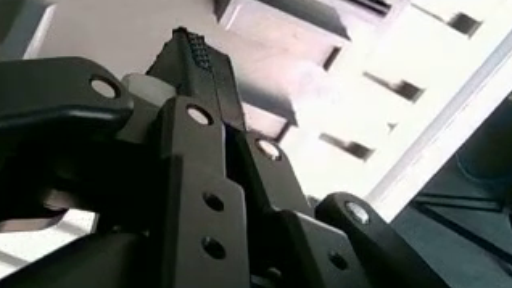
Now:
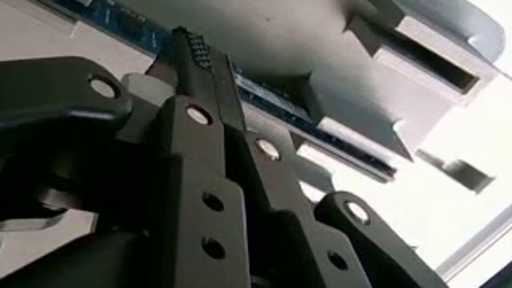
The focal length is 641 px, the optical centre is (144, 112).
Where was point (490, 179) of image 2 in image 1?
[479, 23]
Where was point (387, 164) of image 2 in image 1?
[384, 2]
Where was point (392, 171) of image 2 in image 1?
[388, 6]
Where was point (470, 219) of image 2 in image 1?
[466, 64]
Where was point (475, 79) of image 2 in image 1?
out of view
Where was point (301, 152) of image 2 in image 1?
[315, 0]
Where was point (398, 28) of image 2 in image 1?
out of view
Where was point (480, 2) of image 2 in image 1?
out of view
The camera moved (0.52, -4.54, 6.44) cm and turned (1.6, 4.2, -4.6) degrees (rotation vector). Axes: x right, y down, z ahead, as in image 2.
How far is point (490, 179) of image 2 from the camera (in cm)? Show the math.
Same point in image 1: (479, 23)
Lens distortion: small
Without the rotation = (479, 23) rotated by (-1.6, -4.2, 4.6) degrees = (426, 68)
Disparity in y = 68 - 179 = -111 px
Pixels from centre = 68 - 112 = -44 px
Depth = (focal length * move down - pixels from centre * move ahead) / disparity = (641 * (-4.54) - (-44) * 6.44) / (-111) = (-2910.14 - (-283.36)) / (-111) = -2626.78 / (-111) = 23.7 cm
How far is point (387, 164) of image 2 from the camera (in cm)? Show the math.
Same point in image 1: (384, 2)
Lens distortion: small
Without the rotation = (384, 2) rotated by (-1.6, -4.2, 4.6) degrees = (338, 40)
Disparity in y = 40 - 164 = -124 px
Pixels from centre = 40 - 112 = -72 px
Depth = (focal length * move down - pixels from centre * move ahead) / disparity = (641 * (-4.54) - (-72) * 6.44) / (-124) = (-2910.14 - (-463.68)) / (-124) = -2446.46 / (-124) = 19.7 cm
